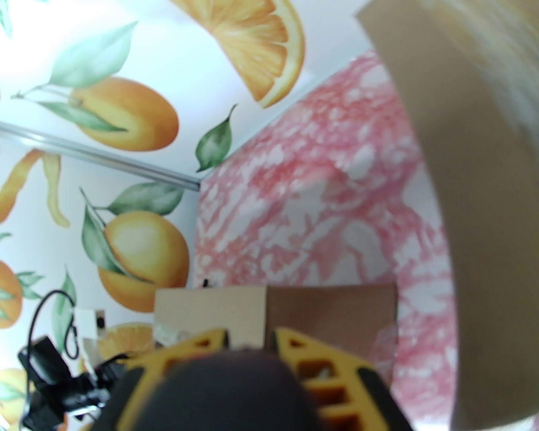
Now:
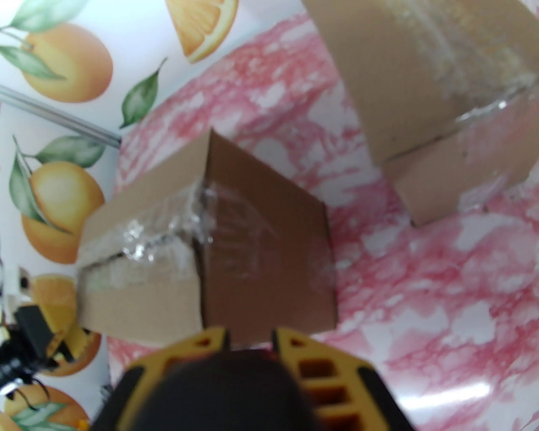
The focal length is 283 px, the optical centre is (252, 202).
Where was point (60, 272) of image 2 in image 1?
[142, 321]
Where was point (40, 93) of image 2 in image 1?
[102, 144]
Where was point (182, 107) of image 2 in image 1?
[261, 161]
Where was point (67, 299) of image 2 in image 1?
[149, 345]
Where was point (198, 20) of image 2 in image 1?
[262, 63]
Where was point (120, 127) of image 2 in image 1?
[197, 171]
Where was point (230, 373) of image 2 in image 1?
on the gripper
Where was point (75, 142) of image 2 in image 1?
[149, 189]
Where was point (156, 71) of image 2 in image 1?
[227, 118]
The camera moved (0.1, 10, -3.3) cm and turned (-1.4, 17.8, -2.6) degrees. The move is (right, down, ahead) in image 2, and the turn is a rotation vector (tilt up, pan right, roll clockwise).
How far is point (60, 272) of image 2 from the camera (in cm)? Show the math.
In image 1: (142, 321)
Lens distortion: too large to triangulate
Depth ≈ 56.5 cm
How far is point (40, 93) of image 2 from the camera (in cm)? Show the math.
In image 1: (102, 144)
Lens distortion: too large to triangulate
Depth ≈ 52.9 cm
